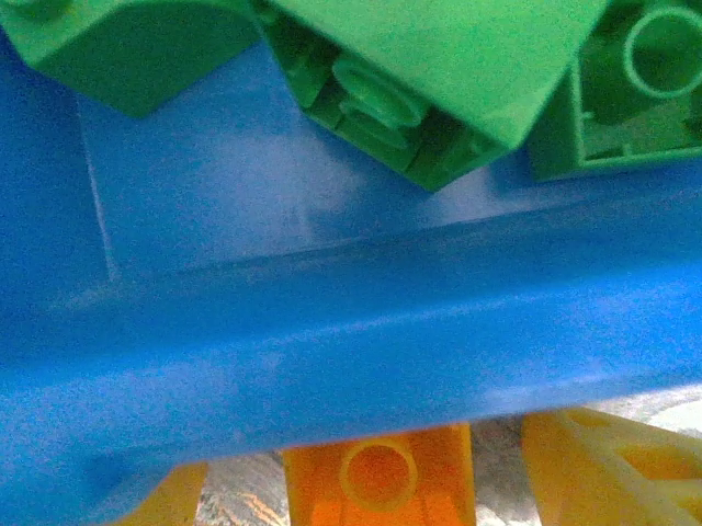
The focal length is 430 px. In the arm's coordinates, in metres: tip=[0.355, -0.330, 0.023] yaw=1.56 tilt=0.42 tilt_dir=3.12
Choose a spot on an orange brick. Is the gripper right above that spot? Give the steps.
Orange brick: pixel (378, 477)
Going straight down, the gripper lands at: (362, 425)
Error right in the picture ~ 0.003 m
Error up in the picture ~ -0.002 m
Picture right, in the arm's axes = (cos(yaw), sin(yaw)) = (cos(1.56), sin(1.56)) = (0.011, 1.000)
Picture up, in the arm's axes = (-sin(yaw), cos(yaw)) = (-1.000, 0.011)
Move = error right * picture right + error up * picture up = 0.003 * (0.011, 1.000) + (-0.002) * (-1.000, 0.011) = (0.002, 0.003) m
Goal = tip + move = (0.355, -0.330) + (0.002, 0.003) = (0.357, -0.327) m
Distance to move = sqrt(0.002**2 + 0.003**2) = 0.004 m
Lined up (within 0.02 m)? 0.004 < 0.02, so yes
